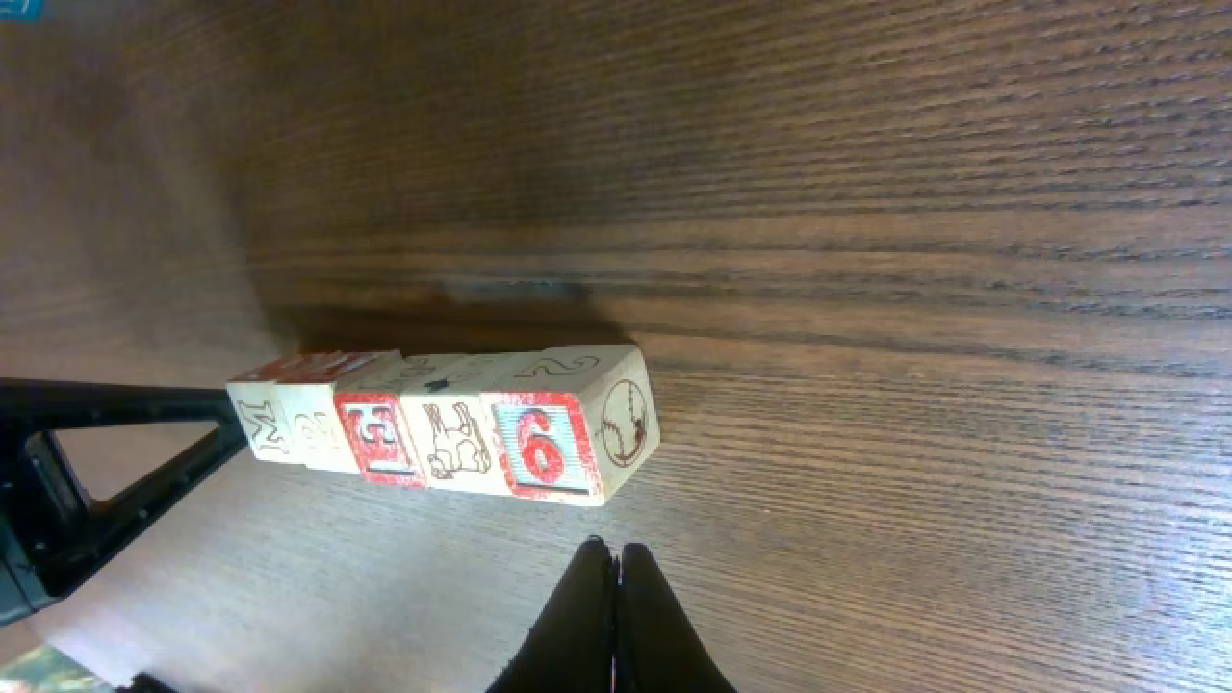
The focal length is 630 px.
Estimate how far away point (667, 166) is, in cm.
13.9
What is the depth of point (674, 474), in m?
0.169
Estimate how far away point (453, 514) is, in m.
0.227
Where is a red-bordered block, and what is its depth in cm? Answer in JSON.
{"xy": [370, 412], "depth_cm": 17.6}
